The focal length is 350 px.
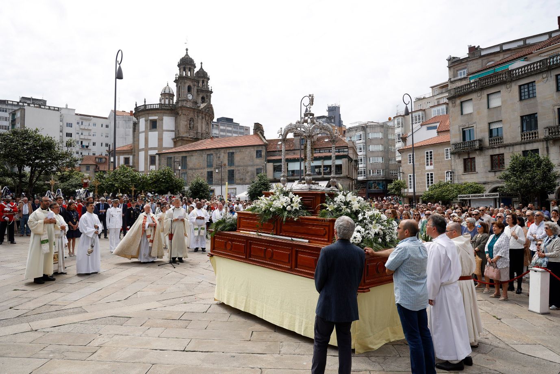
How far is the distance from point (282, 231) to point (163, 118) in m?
60.8

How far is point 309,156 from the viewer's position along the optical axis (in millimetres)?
7938

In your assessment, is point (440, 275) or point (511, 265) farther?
point (511, 265)

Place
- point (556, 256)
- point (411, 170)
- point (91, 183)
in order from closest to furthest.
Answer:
1. point (556, 256)
2. point (91, 183)
3. point (411, 170)

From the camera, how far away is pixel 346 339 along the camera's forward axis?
3.67 meters

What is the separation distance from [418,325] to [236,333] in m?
2.78

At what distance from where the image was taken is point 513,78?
28.3 metres

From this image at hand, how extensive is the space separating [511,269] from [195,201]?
17.4 metres

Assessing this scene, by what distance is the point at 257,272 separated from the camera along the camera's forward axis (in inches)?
240

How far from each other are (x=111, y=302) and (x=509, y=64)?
40764mm

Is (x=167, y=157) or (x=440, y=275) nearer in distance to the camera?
(x=440, y=275)

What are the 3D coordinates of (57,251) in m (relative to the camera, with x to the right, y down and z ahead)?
(-5.73, 1.66, 9.09)

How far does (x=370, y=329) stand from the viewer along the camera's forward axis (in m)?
4.85

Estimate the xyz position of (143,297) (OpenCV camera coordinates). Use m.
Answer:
(-2.86, 2.31, 7.43)

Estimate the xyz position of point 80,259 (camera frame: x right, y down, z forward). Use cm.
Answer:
(-523, 188, 927)

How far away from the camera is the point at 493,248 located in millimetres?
7828

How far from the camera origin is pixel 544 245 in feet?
23.5

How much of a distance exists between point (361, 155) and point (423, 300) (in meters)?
63.4

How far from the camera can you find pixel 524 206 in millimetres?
25719

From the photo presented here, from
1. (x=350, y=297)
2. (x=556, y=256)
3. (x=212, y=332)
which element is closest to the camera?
(x=350, y=297)

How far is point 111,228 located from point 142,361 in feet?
35.2

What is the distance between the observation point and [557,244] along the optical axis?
22.7ft
